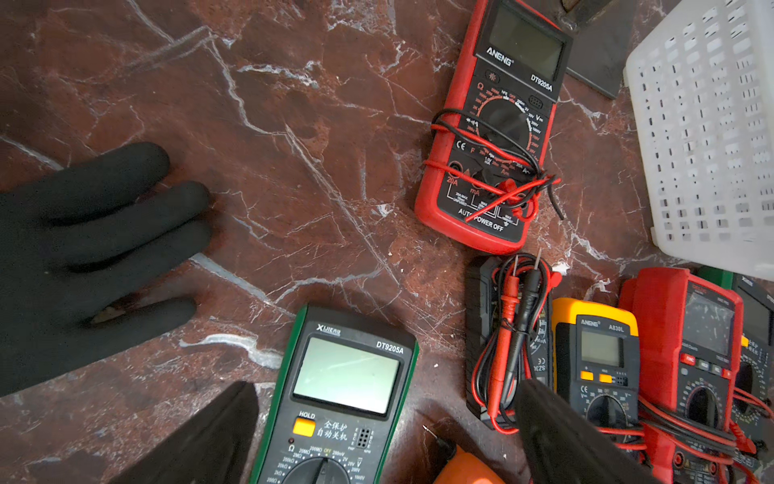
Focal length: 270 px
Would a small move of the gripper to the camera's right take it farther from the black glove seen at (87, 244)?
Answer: Yes
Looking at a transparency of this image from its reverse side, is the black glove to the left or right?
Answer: Right
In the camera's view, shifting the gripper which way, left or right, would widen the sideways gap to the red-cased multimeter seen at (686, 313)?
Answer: Left
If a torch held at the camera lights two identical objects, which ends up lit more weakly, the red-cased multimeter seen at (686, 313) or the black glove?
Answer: The red-cased multimeter
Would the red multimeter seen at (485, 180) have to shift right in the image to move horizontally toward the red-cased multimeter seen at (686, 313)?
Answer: Yes
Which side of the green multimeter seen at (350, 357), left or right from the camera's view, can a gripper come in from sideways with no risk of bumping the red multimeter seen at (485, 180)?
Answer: Left
